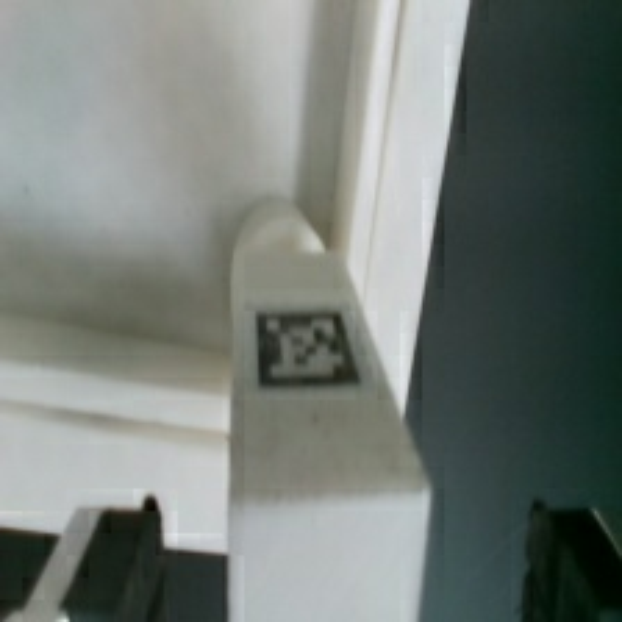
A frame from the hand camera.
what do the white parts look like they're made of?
Possibly plastic or painted wood

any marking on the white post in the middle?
Black and white square fiducial-style tag

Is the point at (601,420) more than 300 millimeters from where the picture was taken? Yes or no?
No

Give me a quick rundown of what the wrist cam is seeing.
A white block-like post with a tag on it stands in the middle, up against the inside corner of a white panel with raised edges. Dark gripper fingers show at the lower left and lower right. The background on the right is plain dark grey.

